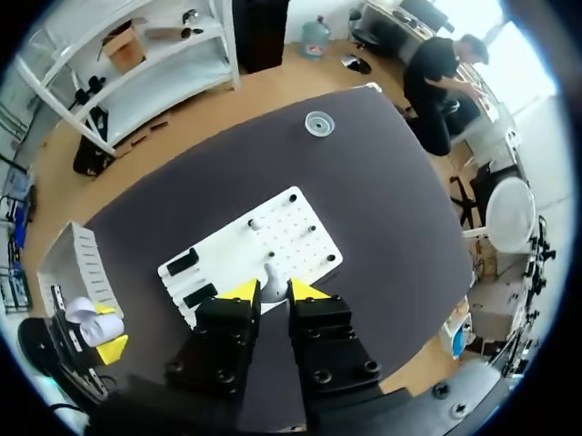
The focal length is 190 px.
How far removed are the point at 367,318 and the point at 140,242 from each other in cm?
46.4

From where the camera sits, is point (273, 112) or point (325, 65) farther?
point (325, 65)

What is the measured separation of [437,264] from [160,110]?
1.658m

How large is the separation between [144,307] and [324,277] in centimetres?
35.4

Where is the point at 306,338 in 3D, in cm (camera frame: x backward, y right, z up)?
(-6.6, 1.1, -5.2)

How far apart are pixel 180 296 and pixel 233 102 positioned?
4.475ft

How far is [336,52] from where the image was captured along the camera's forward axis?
4.788 feet

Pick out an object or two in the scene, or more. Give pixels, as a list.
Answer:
- small white earbud (269, 284)

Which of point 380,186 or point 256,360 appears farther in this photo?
point 380,186

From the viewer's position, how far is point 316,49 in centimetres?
125.6

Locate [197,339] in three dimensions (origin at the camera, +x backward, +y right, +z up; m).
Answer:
(-0.062, -0.034, -0.053)

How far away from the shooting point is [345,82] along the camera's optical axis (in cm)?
135.7

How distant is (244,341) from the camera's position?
0.212 feet

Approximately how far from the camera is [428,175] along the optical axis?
1.232 feet

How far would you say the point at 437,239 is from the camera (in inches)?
13.53

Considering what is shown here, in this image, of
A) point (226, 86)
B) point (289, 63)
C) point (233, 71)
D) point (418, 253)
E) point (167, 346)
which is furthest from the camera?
point (289, 63)

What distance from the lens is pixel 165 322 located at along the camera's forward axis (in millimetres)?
274

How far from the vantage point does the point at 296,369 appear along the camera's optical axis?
0.273m
